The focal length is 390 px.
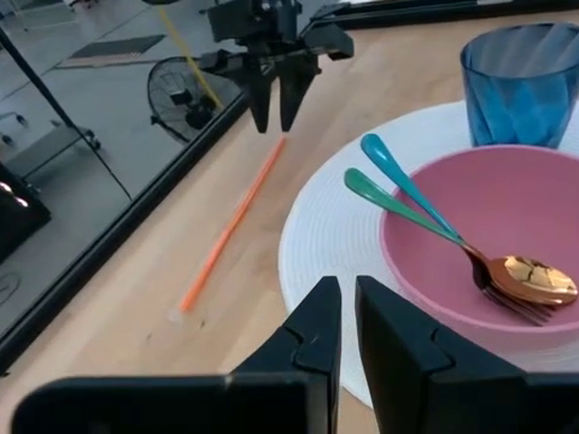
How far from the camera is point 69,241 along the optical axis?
219.4cm

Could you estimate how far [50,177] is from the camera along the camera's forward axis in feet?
9.308

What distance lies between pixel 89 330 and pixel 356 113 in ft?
1.260

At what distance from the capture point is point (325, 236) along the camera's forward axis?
0.362 meters

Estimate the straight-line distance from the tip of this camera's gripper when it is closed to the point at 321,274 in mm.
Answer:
225

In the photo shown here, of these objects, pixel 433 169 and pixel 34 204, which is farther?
pixel 34 204

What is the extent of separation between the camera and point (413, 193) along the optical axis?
10.68 inches

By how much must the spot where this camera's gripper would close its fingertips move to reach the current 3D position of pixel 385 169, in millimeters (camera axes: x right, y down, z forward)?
(53, -54, 166)

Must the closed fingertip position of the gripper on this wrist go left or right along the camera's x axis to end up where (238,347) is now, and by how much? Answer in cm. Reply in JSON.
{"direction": "left", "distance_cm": 5.5}

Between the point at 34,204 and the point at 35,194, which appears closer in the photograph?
the point at 34,204

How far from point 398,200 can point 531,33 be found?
0.181 meters

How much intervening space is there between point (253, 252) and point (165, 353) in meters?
0.117

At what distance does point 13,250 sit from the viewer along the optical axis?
2309 mm

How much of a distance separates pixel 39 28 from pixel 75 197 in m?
4.170

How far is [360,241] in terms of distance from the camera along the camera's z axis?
345 mm

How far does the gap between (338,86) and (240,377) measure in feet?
1.868

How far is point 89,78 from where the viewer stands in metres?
4.173

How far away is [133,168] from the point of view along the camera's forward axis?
100.56 inches

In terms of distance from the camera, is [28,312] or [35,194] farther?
[35,194]

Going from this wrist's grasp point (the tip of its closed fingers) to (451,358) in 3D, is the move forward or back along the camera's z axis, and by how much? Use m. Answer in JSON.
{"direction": "back", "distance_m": 0.048}

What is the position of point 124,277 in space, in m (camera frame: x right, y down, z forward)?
(-0.170, 0.063, 0.410)

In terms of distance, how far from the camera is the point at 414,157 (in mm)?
402

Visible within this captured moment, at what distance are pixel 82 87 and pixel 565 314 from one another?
4.639 metres

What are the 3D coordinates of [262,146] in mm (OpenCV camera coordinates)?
(-34, -91, 511)

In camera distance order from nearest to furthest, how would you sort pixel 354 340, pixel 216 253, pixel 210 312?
pixel 354 340, pixel 210 312, pixel 216 253

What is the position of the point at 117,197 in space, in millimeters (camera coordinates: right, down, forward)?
(-1017, -118, 2364)

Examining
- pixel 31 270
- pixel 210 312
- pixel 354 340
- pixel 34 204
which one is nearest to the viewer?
pixel 354 340
